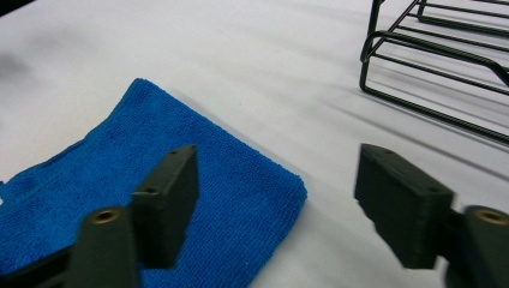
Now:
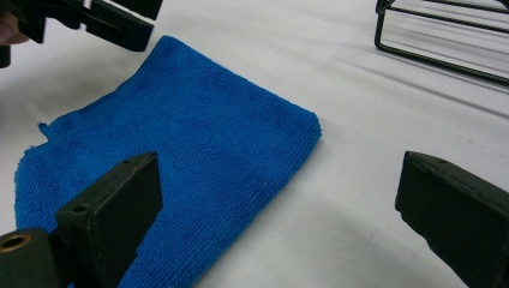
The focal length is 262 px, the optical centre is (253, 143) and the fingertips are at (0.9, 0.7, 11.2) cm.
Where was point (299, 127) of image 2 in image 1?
[282, 192]
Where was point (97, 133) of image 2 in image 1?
[62, 193]
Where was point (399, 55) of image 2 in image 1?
[385, 99]
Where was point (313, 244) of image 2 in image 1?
out of view
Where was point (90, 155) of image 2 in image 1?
[53, 221]
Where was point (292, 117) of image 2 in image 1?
[275, 179]
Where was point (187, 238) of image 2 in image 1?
out of view
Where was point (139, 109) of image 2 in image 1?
[110, 163]
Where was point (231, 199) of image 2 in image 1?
[209, 284]
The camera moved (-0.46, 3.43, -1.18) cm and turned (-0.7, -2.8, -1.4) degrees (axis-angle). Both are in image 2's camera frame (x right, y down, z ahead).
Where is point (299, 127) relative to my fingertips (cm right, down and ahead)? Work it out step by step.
In image 1: (282, 192)
Lens distortion: small
With the camera's turn undone = (282, 192) rotated by (0.7, 2.8, 1.4) degrees = (294, 190)
Parallax in y = 190 - 127 = 63 px
Pixels from centre = 190 - 143 = 47 px
Depth = (focal length * move down - pixels from centre * move ahead) / parallax = (262 * 3.43 - 47 * (-1.18)) / 63 = (898.66 - (-55.46)) / 63 = 954.12 / 63 = 15.1 cm
Right of the camera = (x - centre x) * depth / focal length = (299 - 253) * 15.1 / 262 = 2.7 cm
Down from the camera = (y - centre y) * depth / focal length = (127 - 143) * 15.1 / 262 = -0.9 cm
Offset = (right, down, depth) - fingertips = (2.7, -0.9, 15.1) - (0.9, 0.7, 11.2) = (1.8, -1.6, 3.9) cm
Between the fingers? no
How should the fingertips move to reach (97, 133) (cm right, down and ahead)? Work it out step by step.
In image 1: (62, 193)
Lens distortion: small
With the camera's turn undone = (62, 193) rotated by (0.7, 2.8, 1.4) degrees = (80, 184)
Parallax in y = 184 - 133 = 51 px
Pixels from centre = 184 - 143 = 41 px
Depth = (focal length * move down - pixels from centre * move ahead) / parallax = (262 * 3.43 - 41 * (-1.18)) / 51 = (898.66 - (-48.38)) / 51 = 947.04 / 51 = 18.6 cm
Right of the camera = (x - centre x) * depth / focal length = (97 - 253) * 18.6 / 262 = -11.1 cm
Down from the camera = (y - centre y) * depth / focal length = (133 - 143) * 18.6 / 262 = -0.7 cm
Offset = (right, down, depth) - fingertips = (-11.1, -0.7, 18.6) - (0.9, 0.7, 11.2) = (-12.0, -1.4, 7.4) cm
Between the fingers? no
